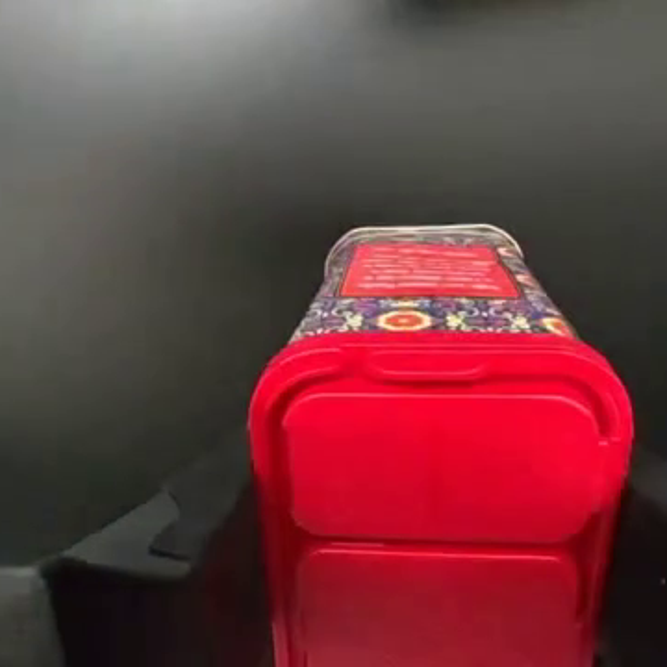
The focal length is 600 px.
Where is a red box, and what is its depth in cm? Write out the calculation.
Pixel: (441, 423)
Edge pixels: (252, 445), (629, 445)
Apparent span = 629 - 252 = 377 px
Physical span ≈ 4.5 cm
Depth = focal length × physical span / apparent span = 600 × 4.5 / 377 = 7.2 cm
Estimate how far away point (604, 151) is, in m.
0.23
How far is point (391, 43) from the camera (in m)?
0.20
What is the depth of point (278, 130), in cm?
20.4
